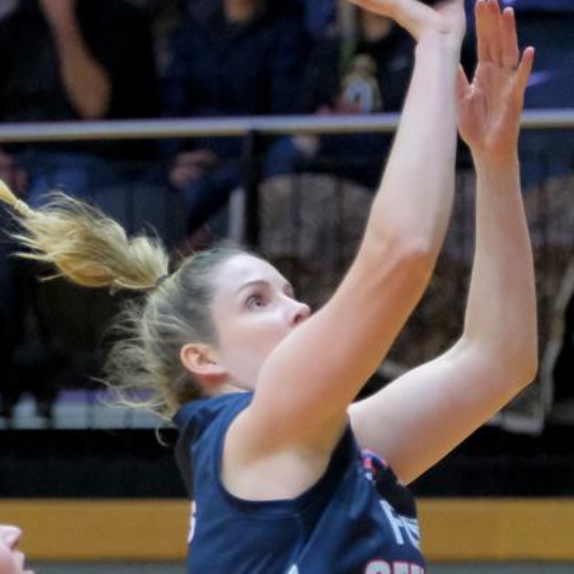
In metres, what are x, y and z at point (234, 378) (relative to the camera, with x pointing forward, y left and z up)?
(5.37, 0.07, -0.12)

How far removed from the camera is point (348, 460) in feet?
16.3

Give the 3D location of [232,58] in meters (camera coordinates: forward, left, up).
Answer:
(13.08, 0.18, 0.74)

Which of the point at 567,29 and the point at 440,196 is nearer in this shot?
the point at 440,196

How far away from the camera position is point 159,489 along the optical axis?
11748mm

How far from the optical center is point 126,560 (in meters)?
11.4

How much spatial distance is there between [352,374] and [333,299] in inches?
6.0

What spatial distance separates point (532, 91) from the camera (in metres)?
13.1

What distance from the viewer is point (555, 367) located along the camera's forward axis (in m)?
11.6

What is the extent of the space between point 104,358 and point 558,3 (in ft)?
8.42

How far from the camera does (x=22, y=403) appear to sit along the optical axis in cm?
1225

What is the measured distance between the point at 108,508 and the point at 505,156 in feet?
20.4

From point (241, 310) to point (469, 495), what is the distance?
20.7 ft

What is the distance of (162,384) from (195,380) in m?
0.13

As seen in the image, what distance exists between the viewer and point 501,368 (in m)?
5.45

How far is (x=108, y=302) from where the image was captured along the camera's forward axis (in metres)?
12.2

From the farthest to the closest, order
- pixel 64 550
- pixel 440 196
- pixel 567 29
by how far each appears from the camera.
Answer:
pixel 567 29
pixel 64 550
pixel 440 196

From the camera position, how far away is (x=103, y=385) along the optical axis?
12192 mm

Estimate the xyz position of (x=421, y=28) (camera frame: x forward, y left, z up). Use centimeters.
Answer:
(489, -16, 31)

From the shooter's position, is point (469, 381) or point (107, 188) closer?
point (469, 381)

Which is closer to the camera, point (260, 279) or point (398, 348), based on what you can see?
point (260, 279)

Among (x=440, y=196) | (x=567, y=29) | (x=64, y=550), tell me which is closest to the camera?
(x=440, y=196)

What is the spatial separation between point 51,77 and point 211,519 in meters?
8.31
